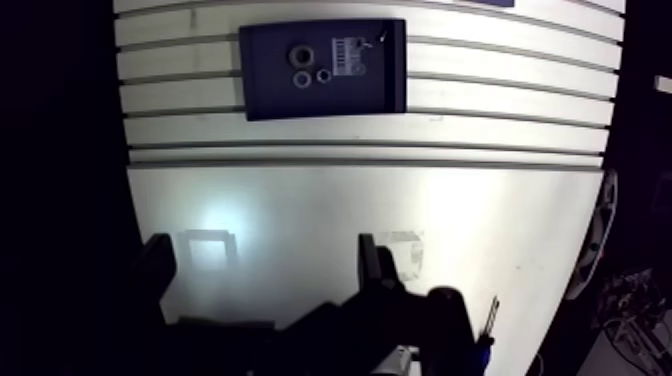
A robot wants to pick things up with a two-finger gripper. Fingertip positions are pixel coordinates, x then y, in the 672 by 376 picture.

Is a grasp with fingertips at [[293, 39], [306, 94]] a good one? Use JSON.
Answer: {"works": true}

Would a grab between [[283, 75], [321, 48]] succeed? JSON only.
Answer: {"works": true}

